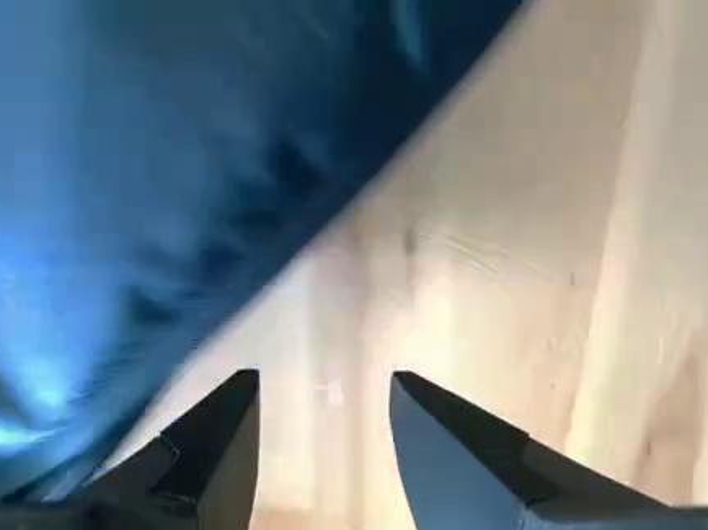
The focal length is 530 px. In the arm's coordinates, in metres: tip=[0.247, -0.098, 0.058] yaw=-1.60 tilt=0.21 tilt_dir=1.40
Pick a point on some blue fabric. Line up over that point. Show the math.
Blue fabric: pixel (0, 211)
Spot straight below the gripper: (354, 290)
Gap right in the image ≈ -0.122 m
Gap up in the image ≈ 0.024 m
Image right, in the arm's axes = (cos(yaw), sin(yaw)) = (cos(-1.60), sin(-1.60)) = (-0.029, -1.000)
Image up, in the arm's axes = (-sin(yaw), cos(yaw)) = (1.000, -0.029)
Move = gap right · image right + gap up · image up = -0.122 · (-0.029, -1.000) + 0.024 · (1.000, -0.029) = (0.028, 0.121) m
Goal = tip + move = (0.247, -0.098) + (0.028, 0.121) = (0.275, 0.023) m
Length of the move = √(0.028² + 0.121²) = 0.124 m
Lined up to begin with (within 0.02 m)? 0.124 ≥ 0.02, so no
